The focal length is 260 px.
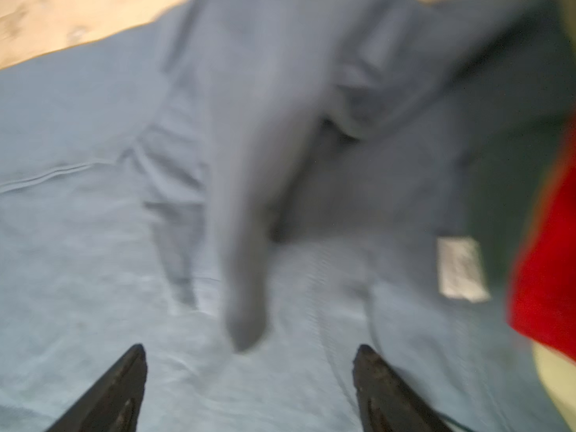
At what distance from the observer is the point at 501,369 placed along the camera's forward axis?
0.15 metres

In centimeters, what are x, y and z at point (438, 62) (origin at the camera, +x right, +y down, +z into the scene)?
(7.7, -7.5, 15.1)

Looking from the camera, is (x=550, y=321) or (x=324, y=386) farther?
(x=324, y=386)

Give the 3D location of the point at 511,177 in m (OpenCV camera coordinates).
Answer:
(0.107, -0.017, 0.146)

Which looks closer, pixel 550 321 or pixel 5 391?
pixel 550 321

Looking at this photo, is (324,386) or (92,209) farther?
(92,209)

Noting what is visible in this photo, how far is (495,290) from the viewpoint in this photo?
14.6 cm

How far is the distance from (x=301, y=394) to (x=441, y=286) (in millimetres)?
96

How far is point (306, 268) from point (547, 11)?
16.5cm

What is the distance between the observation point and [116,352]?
175mm

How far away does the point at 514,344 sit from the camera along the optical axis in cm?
14.5

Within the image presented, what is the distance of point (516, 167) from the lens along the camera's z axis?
0.15 m

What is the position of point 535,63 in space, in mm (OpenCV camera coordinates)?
(117, -69, 146)

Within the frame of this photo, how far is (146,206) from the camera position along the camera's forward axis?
173mm

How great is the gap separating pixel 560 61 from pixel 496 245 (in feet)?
0.28

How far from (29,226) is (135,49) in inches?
6.12

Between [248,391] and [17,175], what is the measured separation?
236mm

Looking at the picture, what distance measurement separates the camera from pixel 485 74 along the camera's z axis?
0.15m

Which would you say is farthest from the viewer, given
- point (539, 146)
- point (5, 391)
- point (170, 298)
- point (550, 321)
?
point (5, 391)

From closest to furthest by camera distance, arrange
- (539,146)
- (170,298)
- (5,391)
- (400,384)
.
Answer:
1. (400,384)
2. (539,146)
3. (170,298)
4. (5,391)

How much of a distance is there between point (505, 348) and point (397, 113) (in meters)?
0.12

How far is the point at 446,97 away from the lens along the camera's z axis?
0.15m

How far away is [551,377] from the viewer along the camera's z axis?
143 millimetres
